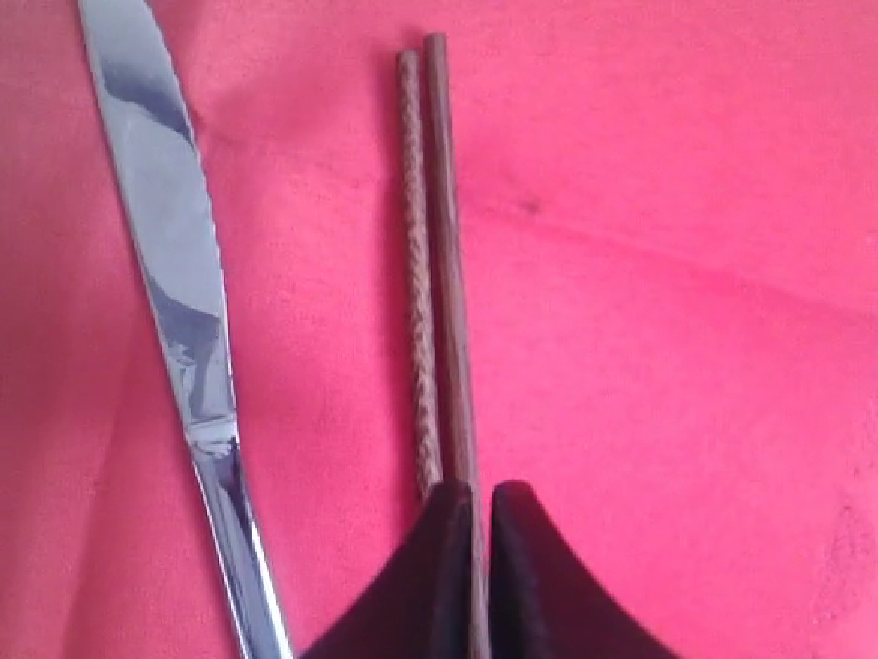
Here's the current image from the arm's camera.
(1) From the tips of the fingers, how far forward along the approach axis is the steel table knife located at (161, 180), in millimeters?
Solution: The steel table knife located at (161, 180): 55 mm.
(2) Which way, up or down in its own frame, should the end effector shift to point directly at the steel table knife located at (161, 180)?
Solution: Move up.
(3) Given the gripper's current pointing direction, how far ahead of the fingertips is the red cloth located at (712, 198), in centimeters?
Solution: 6.1 cm.
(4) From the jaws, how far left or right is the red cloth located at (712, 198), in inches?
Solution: 2.1 in right.
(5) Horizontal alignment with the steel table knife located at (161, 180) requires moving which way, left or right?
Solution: The answer is left.
